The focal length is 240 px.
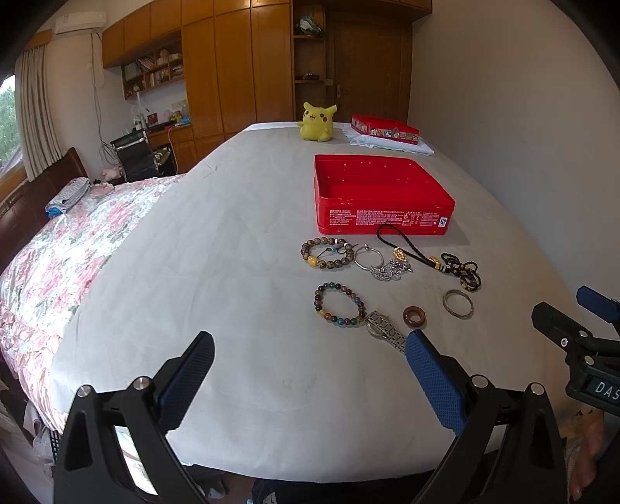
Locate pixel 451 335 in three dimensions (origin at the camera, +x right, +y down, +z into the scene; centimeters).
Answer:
(17.5, 8.9, 24.7)

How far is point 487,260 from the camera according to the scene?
1.128 feet

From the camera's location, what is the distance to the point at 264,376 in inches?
8.73

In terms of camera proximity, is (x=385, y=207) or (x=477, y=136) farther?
(x=477, y=136)

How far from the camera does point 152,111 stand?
85.96 inches

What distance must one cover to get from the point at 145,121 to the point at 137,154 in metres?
1.11

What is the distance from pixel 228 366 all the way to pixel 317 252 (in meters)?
0.21

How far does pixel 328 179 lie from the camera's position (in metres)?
0.55

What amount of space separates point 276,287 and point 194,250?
170 mm

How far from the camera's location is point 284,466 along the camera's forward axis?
156 mm

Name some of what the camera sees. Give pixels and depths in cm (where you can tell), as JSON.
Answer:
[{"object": "coloured bead bracelet", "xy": [339, 304]}, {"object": "floral quilt", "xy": [65, 252]}, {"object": "open red tin", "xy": [382, 193], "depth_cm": 50.9}]

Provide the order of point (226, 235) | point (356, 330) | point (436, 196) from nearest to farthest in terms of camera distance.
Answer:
point (356, 330) < point (226, 235) < point (436, 196)

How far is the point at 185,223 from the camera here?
430 millimetres

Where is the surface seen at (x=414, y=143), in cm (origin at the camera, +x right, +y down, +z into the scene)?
(44.3, -51.1, 85.1)

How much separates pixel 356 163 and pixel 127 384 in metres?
0.61

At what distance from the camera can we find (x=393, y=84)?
82.16 inches

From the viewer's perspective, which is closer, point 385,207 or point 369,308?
point 369,308

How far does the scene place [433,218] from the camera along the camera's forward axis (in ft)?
1.22
